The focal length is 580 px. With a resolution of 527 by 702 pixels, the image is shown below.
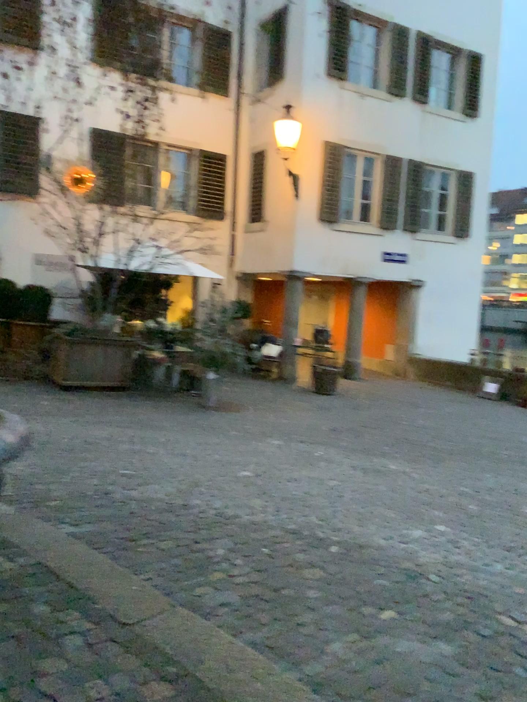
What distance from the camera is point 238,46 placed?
2.92 metres

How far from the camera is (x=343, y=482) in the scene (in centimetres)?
488

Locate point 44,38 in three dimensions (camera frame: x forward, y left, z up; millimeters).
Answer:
(3432, 1289, 1800)

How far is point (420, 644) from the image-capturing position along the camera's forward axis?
8.69 feet

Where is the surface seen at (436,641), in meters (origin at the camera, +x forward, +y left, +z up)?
(2.67, -0.80, -1.37)

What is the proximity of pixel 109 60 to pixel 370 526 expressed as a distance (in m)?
3.43

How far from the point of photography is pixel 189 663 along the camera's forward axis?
7.19ft

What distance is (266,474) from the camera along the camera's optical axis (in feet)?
16.3

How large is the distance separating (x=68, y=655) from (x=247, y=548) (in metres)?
1.49

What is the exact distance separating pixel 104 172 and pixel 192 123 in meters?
0.76

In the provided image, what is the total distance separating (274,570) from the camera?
3.27 m

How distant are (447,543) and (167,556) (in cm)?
178

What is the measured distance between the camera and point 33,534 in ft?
10.4

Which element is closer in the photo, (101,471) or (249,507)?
(249,507)

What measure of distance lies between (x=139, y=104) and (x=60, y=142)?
560 mm

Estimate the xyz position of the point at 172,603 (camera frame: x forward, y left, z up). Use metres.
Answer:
(2.82, 0.43, -1.26)

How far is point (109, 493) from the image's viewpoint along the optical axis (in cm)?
419

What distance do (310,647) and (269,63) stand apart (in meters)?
2.83

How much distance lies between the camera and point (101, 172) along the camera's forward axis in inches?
145
